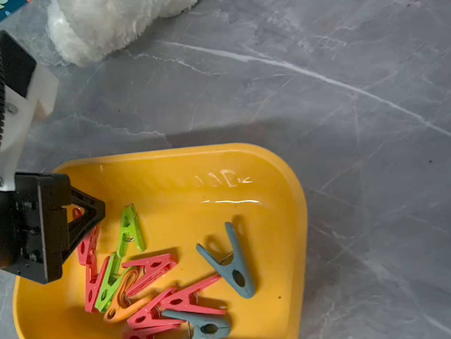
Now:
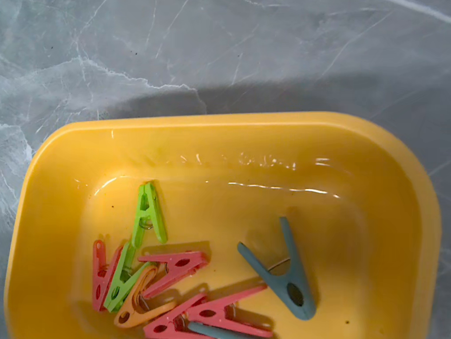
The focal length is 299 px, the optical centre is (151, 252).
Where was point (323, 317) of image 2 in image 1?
[263, 295]
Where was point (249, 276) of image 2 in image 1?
[208, 270]
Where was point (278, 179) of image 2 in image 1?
[224, 195]
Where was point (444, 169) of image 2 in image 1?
[335, 180]
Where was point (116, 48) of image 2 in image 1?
[103, 107]
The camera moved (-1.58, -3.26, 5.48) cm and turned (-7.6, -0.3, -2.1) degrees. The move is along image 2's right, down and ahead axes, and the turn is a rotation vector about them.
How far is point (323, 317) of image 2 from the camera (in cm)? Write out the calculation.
Match in image 1: (263, 295)
Lens distortion: small
With the camera's turn undone = (263, 295) rotated by (7.6, 0.3, 2.1) degrees = (263, 259)
Shift in x = 263 - 323 = -60 px
Pixels from centre = 263 - 151 = 112 px
Depth = (focal length * move right - pixels from centre * move ahead) / shift = (299 * (-1.58) - 112 * 5.48) / (-60) = (-472.42 - 613.76) / (-60) = -1086.18 / (-60) = 18.1 cm
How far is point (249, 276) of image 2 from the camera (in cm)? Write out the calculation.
Match in image 1: (208, 270)
Lens distortion: small
With the camera's turn undone = (208, 270) rotated by (7.6, 0.3, 2.1) degrees = (210, 232)
Shift in y = 232 - 276 = -44 px
Pixels from centre = 232 - 252 = -20 px
Depth = (focal length * move down - pixels from centre * move ahead) / shift = (299 * (-3.26) - (-20) * 5.48) / (-44) = (-974.74 - (-109.6)) / (-44) = -865.14 / (-44) = 19.7 cm
